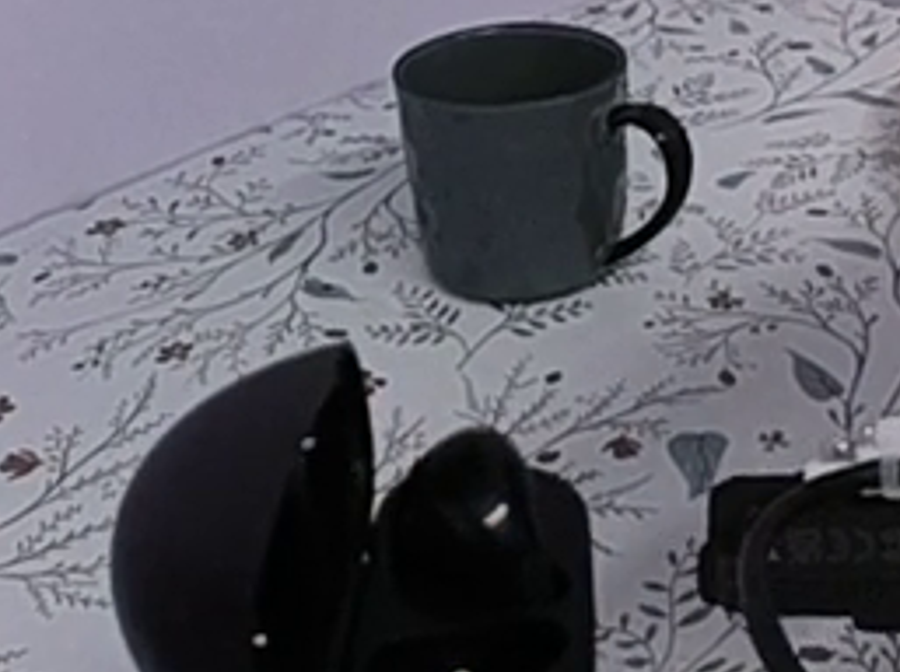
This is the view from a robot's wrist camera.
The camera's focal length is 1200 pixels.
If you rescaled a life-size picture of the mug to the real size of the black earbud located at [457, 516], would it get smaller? Yes.
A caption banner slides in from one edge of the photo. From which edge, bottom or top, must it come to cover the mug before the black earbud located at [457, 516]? Top.
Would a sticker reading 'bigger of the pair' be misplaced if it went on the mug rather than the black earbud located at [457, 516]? No.
